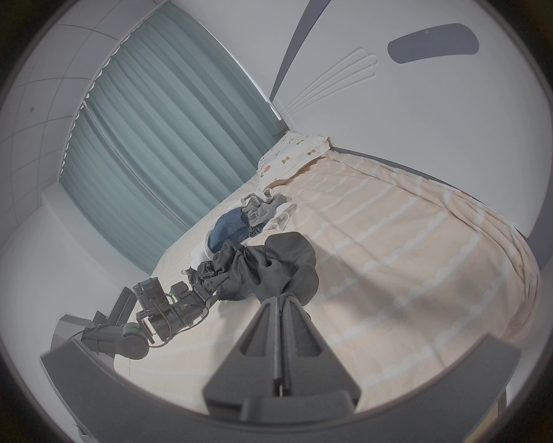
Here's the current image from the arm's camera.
Q: Do you think pixel 397,130 or pixel 302,92 is closer to the camera?
A: pixel 397,130
Q: the depth at pixel 339,278 (cm)? Leave out the unit.
A: 24.6
Q: What distance separates pixel 375,335 from the camera (cm)? Leave out the unit.
A: 14.8
Q: Estimate the distance from the camera to pixel 360,251. Give it in cm. Leave out the unit.
A: 25.6
Q: Camera-to-pixel 405,174 range (cm)? Leave out the unit.
A: 27.6
